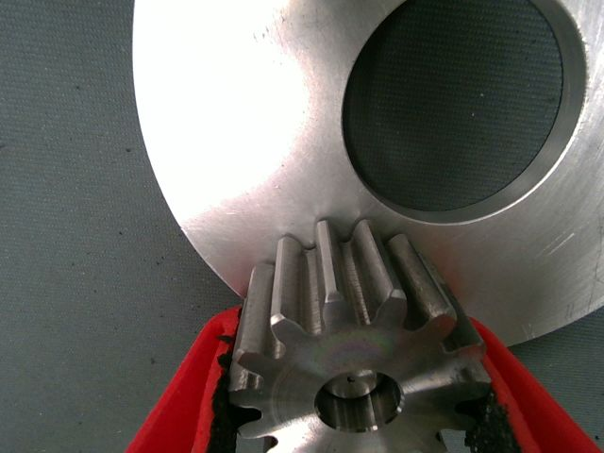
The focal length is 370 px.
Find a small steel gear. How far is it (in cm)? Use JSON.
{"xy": [355, 360], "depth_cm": 6.7}
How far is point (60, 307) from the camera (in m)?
0.11
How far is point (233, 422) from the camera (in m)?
0.07
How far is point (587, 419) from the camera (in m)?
0.13
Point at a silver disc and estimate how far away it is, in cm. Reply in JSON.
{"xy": [240, 79], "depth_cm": 7.5}
